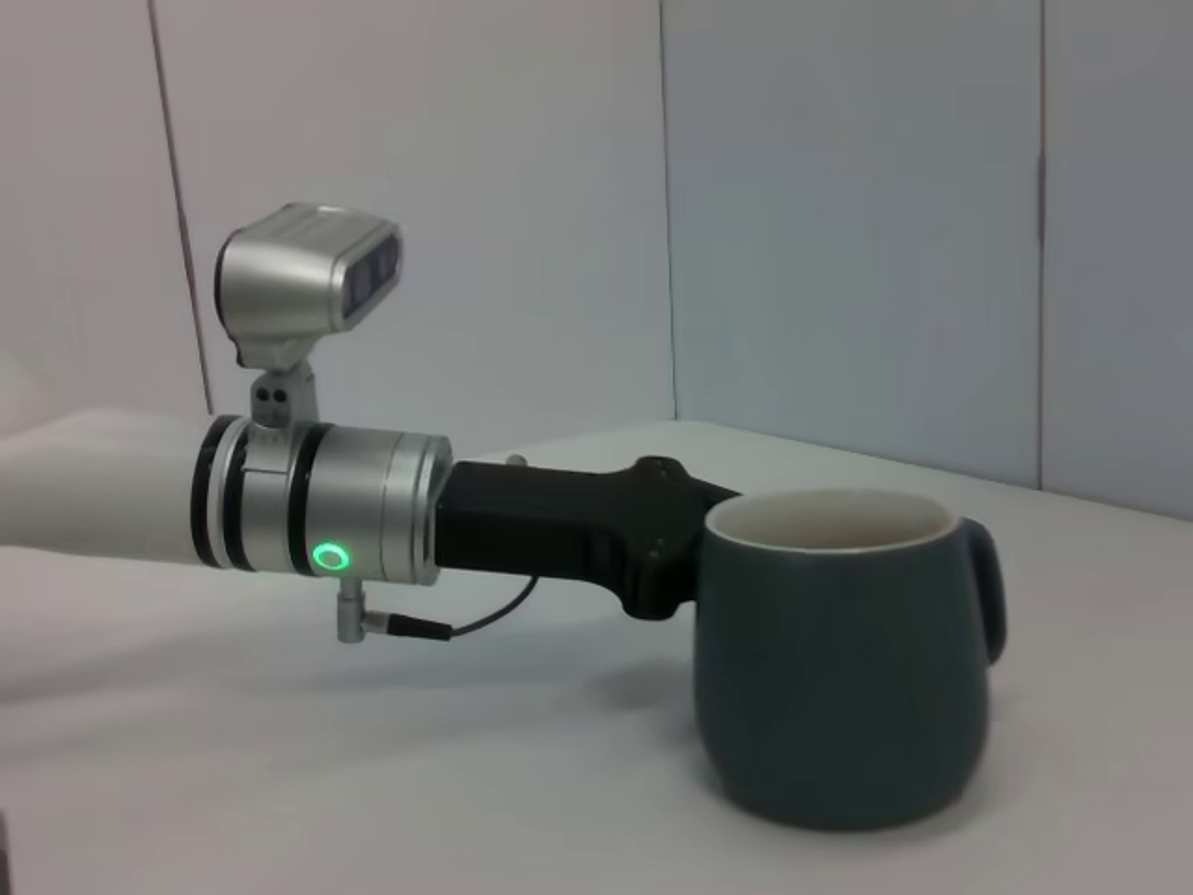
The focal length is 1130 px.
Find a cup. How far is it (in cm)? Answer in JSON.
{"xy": [850, 610], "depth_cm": 33.5}
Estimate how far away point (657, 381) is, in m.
1.056
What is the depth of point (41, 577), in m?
0.680
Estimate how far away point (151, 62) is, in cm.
79.9
